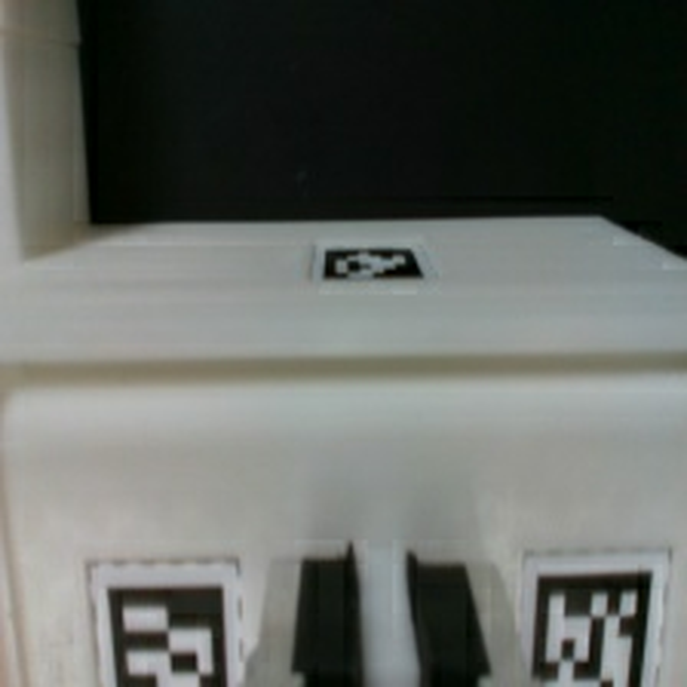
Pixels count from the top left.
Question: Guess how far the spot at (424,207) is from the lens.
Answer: 0.128m

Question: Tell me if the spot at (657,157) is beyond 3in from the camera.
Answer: Yes

